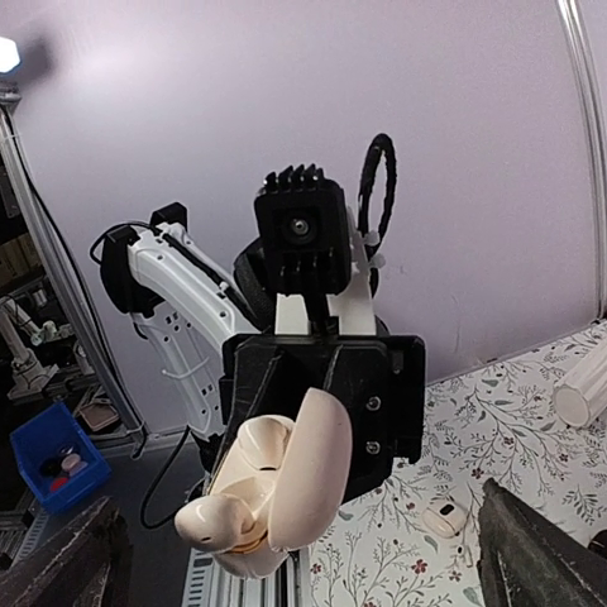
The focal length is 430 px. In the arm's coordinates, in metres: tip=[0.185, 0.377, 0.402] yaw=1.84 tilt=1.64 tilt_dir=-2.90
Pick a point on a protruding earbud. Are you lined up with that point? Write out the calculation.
Protruding earbud: pixel (210, 521)
Spot straight below the gripper: (302, 521)
Offset right in the picture ~ -0.020 m
Offset up in the picture ~ -0.002 m
Picture right, in the arm's axes = (cos(yaw), sin(yaw)) = (cos(1.84), sin(1.84)) = (-0.266, 0.964)
Picture up, in the arm's axes = (-sin(yaw), cos(yaw)) = (-0.964, -0.266)
Move = offset right * picture right + offset up * picture up = -0.020 * (-0.266, 0.964) + (-0.002) * (-0.964, -0.266) = (0.007, -0.019) m
New position = tip + move = (0.185, 0.377) + (0.007, -0.019) = (0.192, 0.358) m
Distance to move = sqrt(0.007**2 + (-0.019)**2) = 0.02025 m
Lined up (within 0.02 m)? 0.02025 >= 0.02, so no
